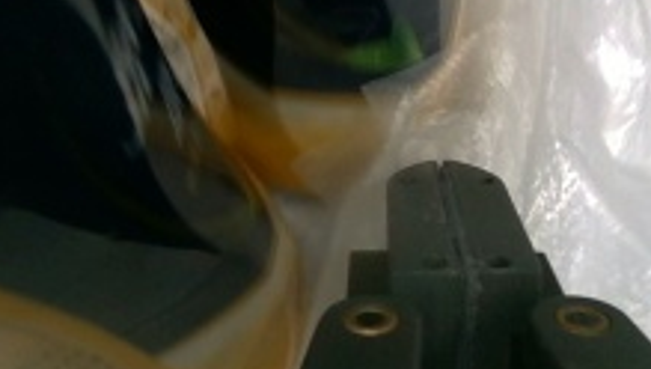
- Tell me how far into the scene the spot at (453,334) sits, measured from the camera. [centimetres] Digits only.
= 8.1
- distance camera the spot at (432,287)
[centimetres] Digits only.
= 8.1
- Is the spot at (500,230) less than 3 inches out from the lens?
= no
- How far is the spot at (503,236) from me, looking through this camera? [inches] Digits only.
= 3.5
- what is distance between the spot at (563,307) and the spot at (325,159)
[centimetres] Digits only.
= 8.1
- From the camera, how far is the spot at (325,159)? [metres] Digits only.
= 0.146
